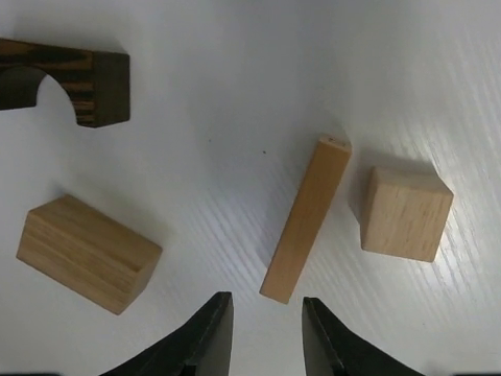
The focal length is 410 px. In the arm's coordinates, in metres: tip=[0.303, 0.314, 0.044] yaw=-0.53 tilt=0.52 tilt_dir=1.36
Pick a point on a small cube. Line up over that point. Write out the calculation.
Small cube: pixel (406, 208)
Going straight down, the gripper lands at: (279, 262)
Offset right in the image ≈ 0.050 m
Offset up in the image ≈ 0.031 m
Image right, in the arm's axes = (cos(yaw), sin(yaw)) = (cos(-0.53), sin(-0.53)) = (0.863, -0.506)
Image up, in the arm's axes = (-sin(yaw), cos(yaw)) = (0.506, 0.863)
Move = offset right × image right + offset up × image up = 0.050 × (0.863, -0.506) + 0.031 × (0.506, 0.863) = (0.059, 0.001) m
New position = tip + move = (0.303, 0.314) + (0.059, 0.001) = (0.362, 0.315) m
Length of the move = √(0.059² + 0.001²) = 0.059 m
Lined up to begin with (within 0.02 m)? 0.059 ≥ 0.02, so no
